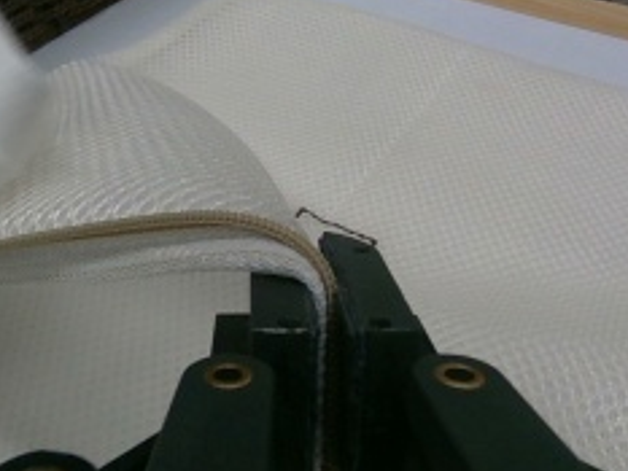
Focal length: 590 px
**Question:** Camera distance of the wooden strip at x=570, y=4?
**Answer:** approx. 15.3 in

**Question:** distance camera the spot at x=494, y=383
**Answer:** approx. 2.8 in

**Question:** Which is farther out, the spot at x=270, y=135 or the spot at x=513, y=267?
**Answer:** the spot at x=270, y=135

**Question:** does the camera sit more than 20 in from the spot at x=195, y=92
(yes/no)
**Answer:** no

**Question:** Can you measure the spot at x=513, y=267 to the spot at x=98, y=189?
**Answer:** approx. 6.0 in

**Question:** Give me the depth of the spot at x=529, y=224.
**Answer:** approx. 9.0 in

